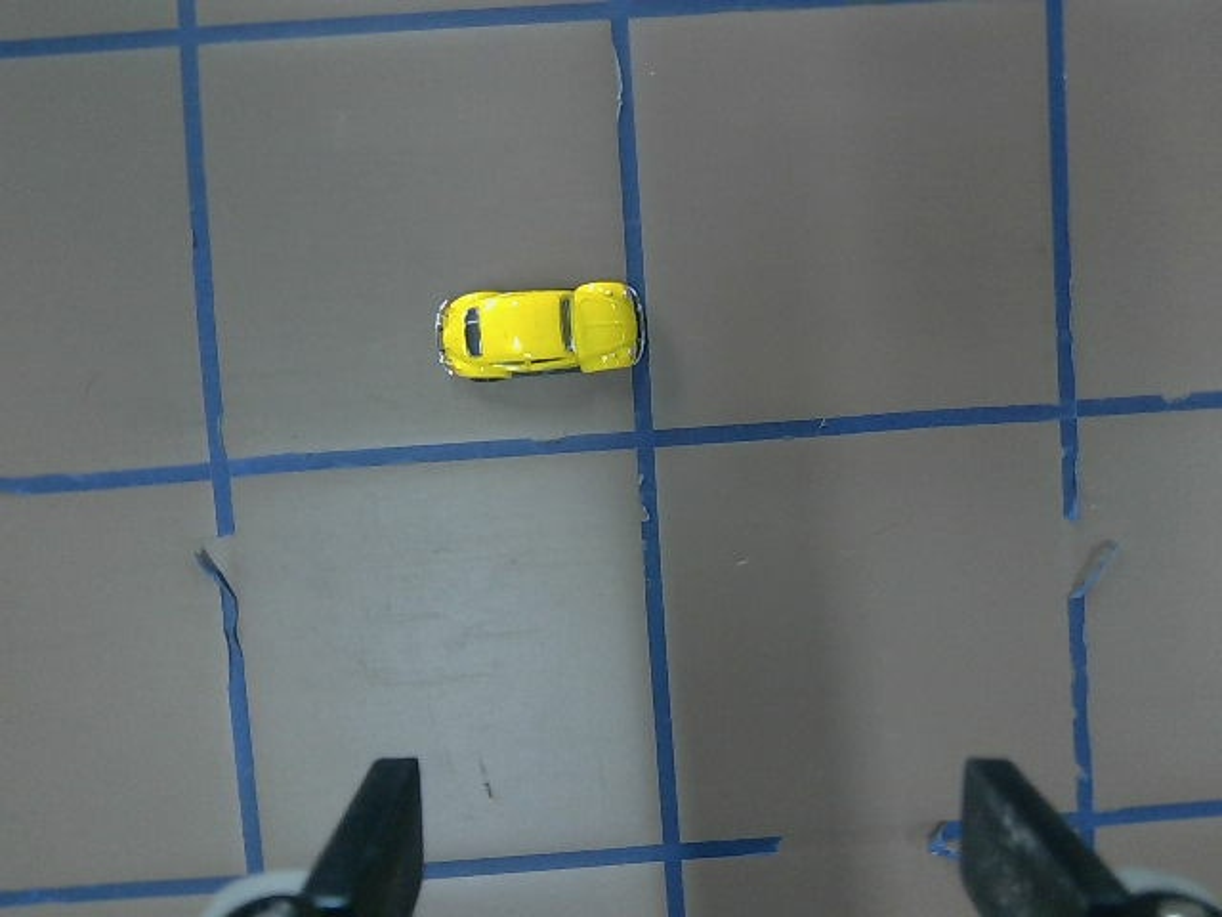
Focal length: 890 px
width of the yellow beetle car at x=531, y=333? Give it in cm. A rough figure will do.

Looks like 5 centimetres.

